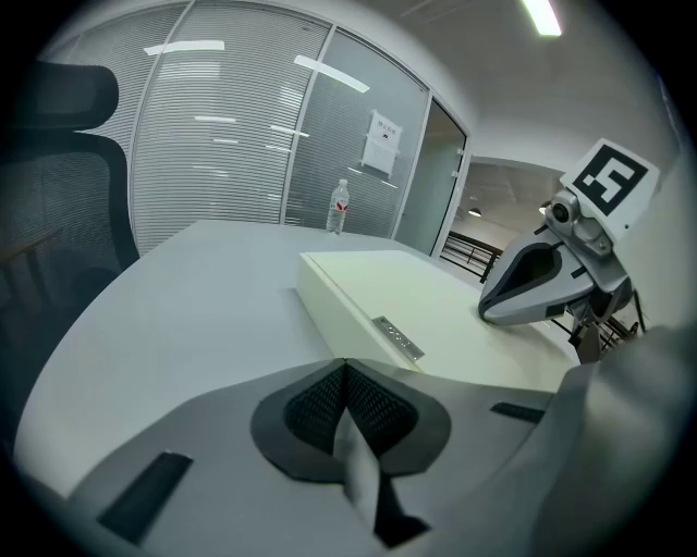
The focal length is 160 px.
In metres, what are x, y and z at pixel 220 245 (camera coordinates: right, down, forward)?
(-0.272, -0.074, 0.301)

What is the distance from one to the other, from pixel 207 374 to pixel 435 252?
92.00 inches

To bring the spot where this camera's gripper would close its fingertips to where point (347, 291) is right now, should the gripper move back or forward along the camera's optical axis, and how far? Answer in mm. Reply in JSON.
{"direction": "forward", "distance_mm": 37}

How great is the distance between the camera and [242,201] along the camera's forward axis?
0.87m

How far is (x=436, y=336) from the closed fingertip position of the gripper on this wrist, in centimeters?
6.8

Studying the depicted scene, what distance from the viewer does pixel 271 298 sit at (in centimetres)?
18.8

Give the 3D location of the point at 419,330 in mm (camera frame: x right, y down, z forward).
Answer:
(61, 42, 125)

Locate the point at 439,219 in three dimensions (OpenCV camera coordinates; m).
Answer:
(1.187, -0.768, 1.864)

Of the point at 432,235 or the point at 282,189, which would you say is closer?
the point at 282,189

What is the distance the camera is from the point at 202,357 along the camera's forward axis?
0.09 meters

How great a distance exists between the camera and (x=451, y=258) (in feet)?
7.39

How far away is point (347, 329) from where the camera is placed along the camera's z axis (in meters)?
0.13

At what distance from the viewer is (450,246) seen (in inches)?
85.98

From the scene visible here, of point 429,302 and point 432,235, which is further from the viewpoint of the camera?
point 432,235

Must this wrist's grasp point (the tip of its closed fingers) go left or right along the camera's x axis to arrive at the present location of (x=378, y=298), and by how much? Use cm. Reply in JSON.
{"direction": "right", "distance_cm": 2.1}

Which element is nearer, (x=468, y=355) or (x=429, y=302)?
(x=468, y=355)

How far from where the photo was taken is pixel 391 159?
1167mm

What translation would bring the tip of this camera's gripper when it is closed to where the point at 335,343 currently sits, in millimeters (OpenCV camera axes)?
(-17, 4, 32)

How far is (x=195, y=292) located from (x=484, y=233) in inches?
207.54

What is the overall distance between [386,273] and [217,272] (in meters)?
0.24

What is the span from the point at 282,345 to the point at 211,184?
112.9 cm

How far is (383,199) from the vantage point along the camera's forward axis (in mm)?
1329

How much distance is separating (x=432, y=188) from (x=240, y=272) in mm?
2120

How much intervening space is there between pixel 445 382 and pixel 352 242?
1.934 feet

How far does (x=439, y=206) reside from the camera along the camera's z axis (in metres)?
1.78

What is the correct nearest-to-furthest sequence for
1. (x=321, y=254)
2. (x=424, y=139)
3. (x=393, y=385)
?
(x=393, y=385)
(x=321, y=254)
(x=424, y=139)

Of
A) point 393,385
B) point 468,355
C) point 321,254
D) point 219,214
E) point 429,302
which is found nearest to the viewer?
point 393,385
